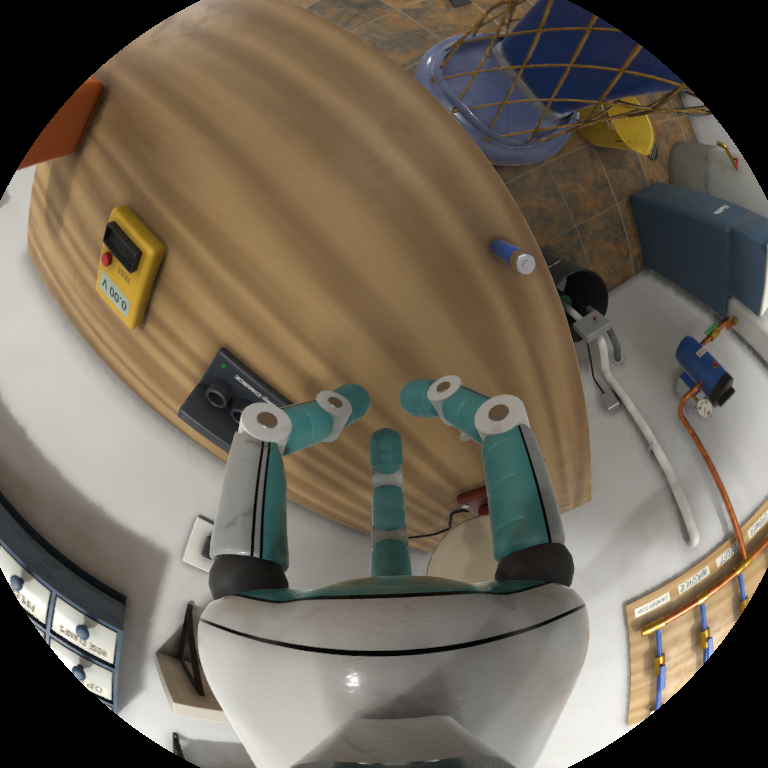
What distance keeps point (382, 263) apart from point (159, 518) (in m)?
0.464

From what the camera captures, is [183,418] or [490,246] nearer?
[490,246]

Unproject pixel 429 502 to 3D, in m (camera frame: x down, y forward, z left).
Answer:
(0.219, 0.434, -0.084)

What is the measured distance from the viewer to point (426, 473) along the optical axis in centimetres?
36.2

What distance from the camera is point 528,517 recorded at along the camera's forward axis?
4.6 centimetres

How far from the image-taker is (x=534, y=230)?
816mm

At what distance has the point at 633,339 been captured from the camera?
71.2cm

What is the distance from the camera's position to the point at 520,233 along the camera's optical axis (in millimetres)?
150

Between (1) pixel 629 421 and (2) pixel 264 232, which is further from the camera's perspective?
(1) pixel 629 421

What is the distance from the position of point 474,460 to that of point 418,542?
0.456m

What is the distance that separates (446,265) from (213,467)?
0.475 metres

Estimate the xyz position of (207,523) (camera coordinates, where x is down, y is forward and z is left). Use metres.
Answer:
(0.230, 0.308, 0.290)

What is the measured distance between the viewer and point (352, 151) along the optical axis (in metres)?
0.121

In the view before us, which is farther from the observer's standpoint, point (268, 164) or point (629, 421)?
point (629, 421)

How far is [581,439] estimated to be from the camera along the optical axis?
30.5 centimetres

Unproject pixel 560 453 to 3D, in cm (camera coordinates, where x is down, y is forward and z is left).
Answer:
(11.0, 32.8, -27.8)

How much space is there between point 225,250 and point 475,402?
0.218 meters

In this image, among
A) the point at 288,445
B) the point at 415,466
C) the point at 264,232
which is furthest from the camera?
the point at 415,466

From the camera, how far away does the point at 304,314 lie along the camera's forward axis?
20.7 cm

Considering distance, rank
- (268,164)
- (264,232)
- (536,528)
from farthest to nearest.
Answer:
(264,232) > (268,164) > (536,528)

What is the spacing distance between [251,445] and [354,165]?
17.8cm

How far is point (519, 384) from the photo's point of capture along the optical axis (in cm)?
24.4

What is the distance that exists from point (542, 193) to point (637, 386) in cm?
84.7
